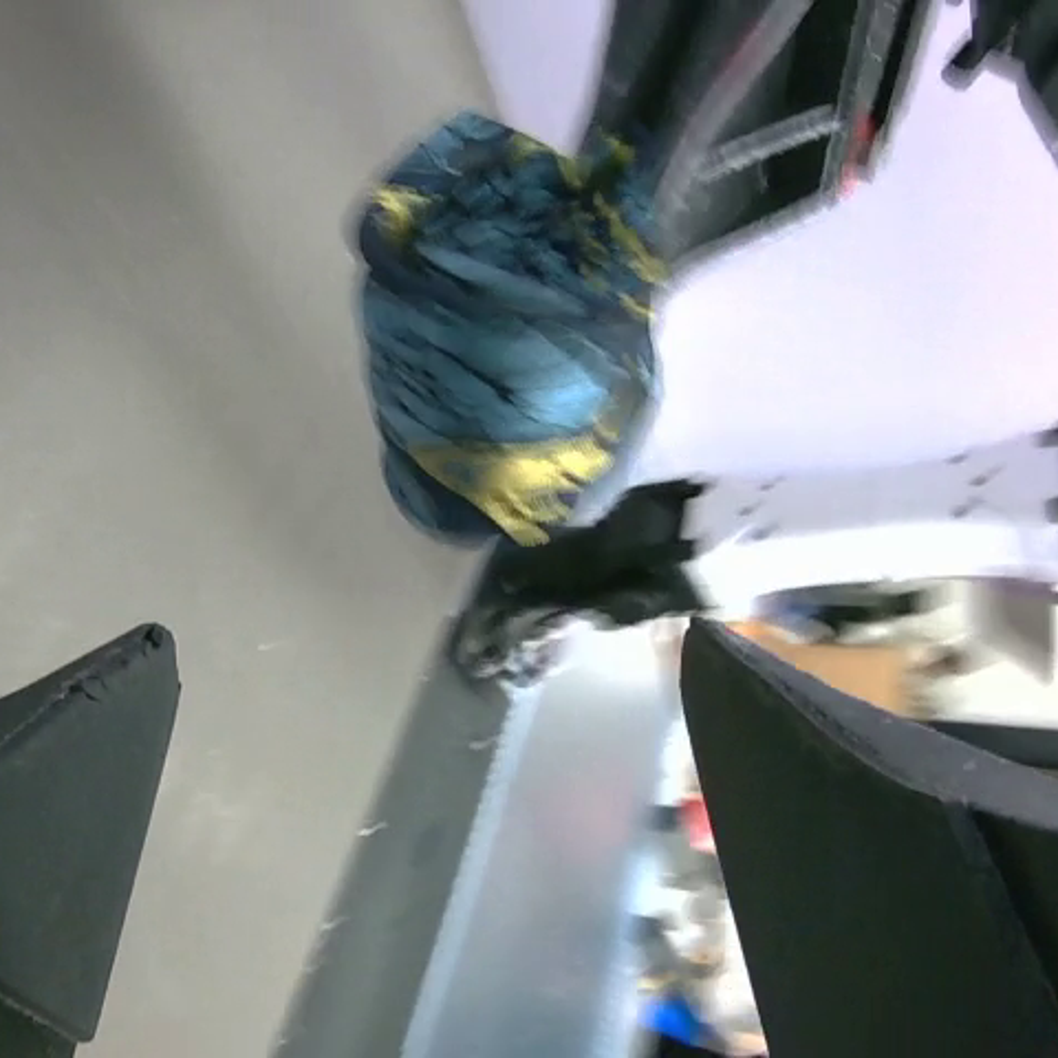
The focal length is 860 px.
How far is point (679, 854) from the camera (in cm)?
95.5
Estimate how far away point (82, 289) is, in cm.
33.1
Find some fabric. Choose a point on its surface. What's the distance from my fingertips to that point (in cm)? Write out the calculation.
Where the fingertips would meet: pixel (424, 641), depth ≈ 14.9 cm
Fabric: pixel (512, 274), depth ≈ 15.5 cm
Ahead = object depth - fingertip depth = 15.5 - 14.9 = 0.6 cm
Right of the fingertips ≈ 1.6 cm
Down from the fingertips ≈ -6.5 cm
Total distance = √(ahead² + right² + down²) = √(0.6² + 1.6² + (-6.5)²) = 6.7 cm
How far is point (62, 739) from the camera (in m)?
0.10
